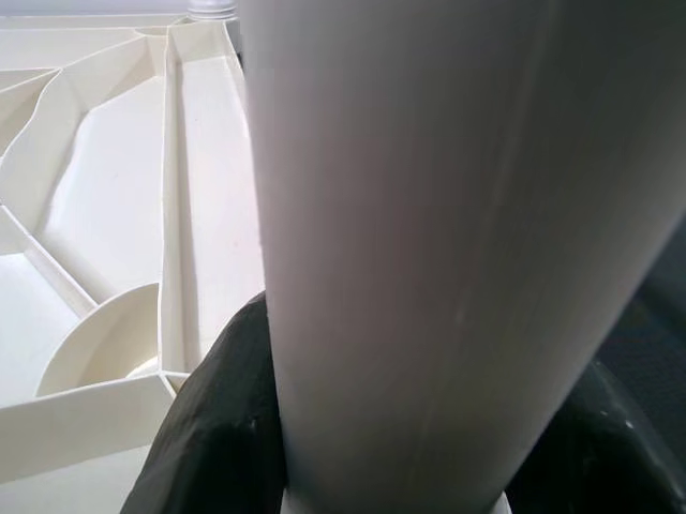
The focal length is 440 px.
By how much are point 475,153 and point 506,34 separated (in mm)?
10

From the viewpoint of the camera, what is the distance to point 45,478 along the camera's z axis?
0.103m

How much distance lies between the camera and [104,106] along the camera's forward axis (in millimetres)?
296

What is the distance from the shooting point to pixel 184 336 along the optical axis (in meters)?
0.131

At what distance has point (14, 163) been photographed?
0.718 feet

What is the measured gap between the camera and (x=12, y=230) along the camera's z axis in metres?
0.174

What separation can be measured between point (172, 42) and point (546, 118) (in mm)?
409

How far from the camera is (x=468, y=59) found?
1.51 inches

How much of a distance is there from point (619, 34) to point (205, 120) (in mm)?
261

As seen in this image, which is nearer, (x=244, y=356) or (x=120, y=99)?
(x=244, y=356)

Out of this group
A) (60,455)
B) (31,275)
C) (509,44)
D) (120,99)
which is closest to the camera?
(509,44)

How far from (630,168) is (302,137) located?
0.033 meters

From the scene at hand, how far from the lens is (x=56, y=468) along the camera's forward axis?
10.4cm

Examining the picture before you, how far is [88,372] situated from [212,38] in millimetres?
351

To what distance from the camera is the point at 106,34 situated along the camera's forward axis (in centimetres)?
37.3

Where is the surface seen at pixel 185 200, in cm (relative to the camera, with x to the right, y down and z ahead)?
(-7.2, -2.2, 20.0)

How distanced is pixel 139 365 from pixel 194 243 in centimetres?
5.8

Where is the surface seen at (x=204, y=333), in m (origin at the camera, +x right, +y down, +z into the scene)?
(-0.042, 0.026, 0.131)

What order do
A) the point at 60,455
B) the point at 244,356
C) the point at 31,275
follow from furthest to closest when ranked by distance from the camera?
the point at 31,275 > the point at 60,455 > the point at 244,356

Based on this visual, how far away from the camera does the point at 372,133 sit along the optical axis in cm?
4.3

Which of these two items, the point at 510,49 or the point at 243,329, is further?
the point at 243,329

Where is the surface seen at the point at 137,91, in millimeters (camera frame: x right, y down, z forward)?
(-154, -119, 325)

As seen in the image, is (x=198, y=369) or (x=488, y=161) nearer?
(x=488, y=161)
